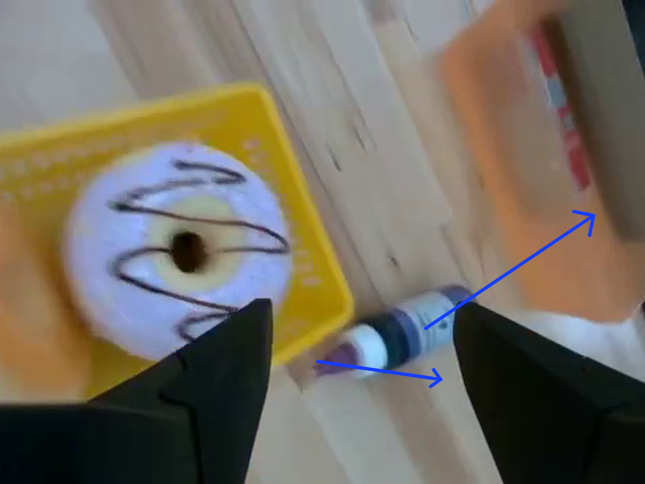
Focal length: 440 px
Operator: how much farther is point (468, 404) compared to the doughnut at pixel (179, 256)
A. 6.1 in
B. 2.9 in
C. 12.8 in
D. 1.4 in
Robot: A
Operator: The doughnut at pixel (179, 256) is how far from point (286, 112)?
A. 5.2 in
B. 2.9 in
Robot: A
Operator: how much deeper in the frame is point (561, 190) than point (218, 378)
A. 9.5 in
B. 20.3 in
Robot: A
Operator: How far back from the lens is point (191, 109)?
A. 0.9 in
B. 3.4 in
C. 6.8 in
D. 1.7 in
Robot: C
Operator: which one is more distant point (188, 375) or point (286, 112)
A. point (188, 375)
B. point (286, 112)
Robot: B
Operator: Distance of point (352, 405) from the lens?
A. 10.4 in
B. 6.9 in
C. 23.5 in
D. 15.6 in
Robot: A
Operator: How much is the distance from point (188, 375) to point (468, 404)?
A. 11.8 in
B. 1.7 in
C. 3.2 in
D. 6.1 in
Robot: A
